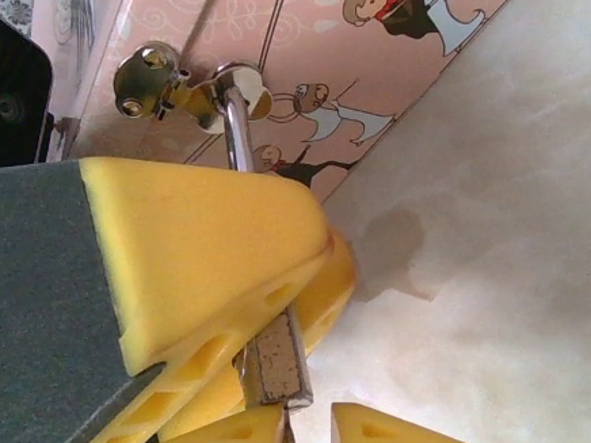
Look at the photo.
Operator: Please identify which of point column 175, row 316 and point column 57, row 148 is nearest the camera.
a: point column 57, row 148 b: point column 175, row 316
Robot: b
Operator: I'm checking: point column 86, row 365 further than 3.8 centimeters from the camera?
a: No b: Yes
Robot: b
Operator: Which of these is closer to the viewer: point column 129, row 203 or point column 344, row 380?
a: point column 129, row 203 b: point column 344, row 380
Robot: a
